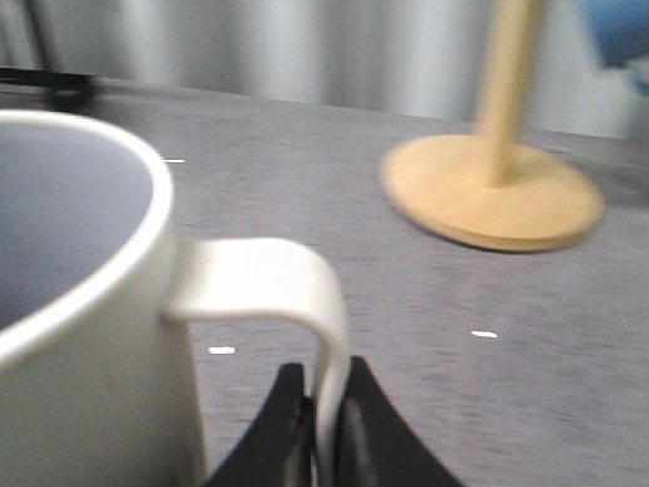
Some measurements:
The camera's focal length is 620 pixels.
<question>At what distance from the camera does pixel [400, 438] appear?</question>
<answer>Close to 3.3 inches.</answer>
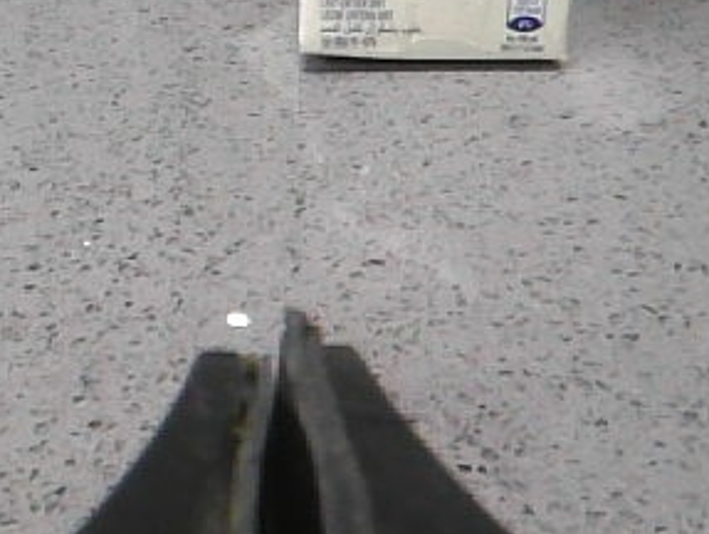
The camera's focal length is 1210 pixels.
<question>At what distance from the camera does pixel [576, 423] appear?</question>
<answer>Close to 8.5 inches.</answer>
